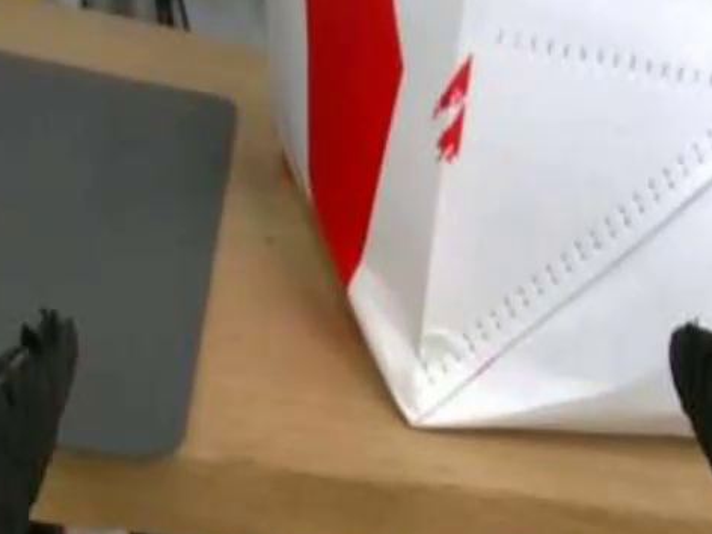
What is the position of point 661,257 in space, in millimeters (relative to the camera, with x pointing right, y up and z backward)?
(90, 2, -223)

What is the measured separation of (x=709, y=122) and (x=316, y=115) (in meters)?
0.122

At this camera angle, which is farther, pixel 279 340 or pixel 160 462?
pixel 279 340

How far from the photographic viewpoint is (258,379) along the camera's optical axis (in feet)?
0.745

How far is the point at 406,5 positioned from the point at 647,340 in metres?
0.104

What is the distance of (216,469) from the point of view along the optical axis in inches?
7.44

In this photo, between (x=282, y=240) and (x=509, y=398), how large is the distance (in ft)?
0.456

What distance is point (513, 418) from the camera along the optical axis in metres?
0.225

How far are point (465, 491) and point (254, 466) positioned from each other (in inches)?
2.35

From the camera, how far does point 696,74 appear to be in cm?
21.4

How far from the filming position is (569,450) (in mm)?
235

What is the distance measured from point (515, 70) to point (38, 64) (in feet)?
1.290

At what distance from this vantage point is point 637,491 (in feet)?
0.733

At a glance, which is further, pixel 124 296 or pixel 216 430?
pixel 124 296

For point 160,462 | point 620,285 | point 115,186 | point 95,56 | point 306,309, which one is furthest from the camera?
point 95,56

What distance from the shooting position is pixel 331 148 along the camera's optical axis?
9.86 inches

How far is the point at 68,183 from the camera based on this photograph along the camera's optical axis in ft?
1.088

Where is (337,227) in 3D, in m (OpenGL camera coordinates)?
(-0.007, 0.010, -0.250)

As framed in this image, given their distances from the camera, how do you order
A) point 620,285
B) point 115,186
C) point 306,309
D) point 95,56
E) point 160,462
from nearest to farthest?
point 160,462 → point 620,285 → point 306,309 → point 115,186 → point 95,56

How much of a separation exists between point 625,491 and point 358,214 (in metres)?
0.104

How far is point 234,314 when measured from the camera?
0.262m

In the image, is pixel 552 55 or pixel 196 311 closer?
pixel 552 55

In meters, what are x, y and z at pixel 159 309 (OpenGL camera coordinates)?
(-0.068, -0.011, -0.250)
